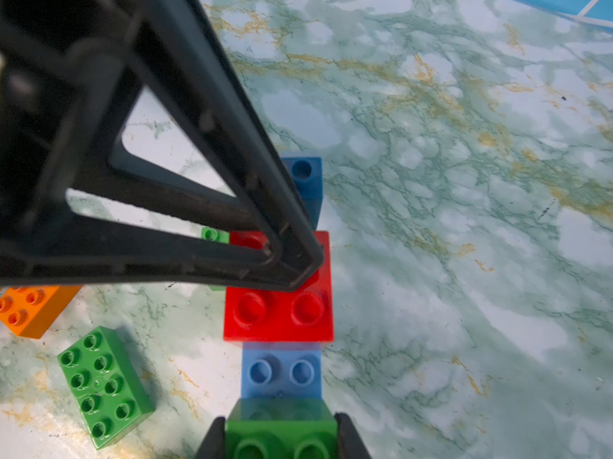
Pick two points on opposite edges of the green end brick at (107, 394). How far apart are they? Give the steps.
True size ~ 6.2 cm
Opposite edges: (80, 340), (127, 432)
Apparent size = sqrt((127 - 80)**2 + (432 - 340)**2) = 103 px
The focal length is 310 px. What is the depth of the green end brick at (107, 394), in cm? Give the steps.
Distance = focal length * true size / apparent size = 310 * 6.2 / 103 = 18.7 cm
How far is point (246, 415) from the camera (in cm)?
8.8
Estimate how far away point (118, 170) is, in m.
0.09
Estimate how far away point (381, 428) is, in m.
0.19
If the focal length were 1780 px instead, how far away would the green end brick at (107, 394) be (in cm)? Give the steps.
Distance = focal length * true size / apparent size = 1780 * 6.2 / 103 = 107.1 cm
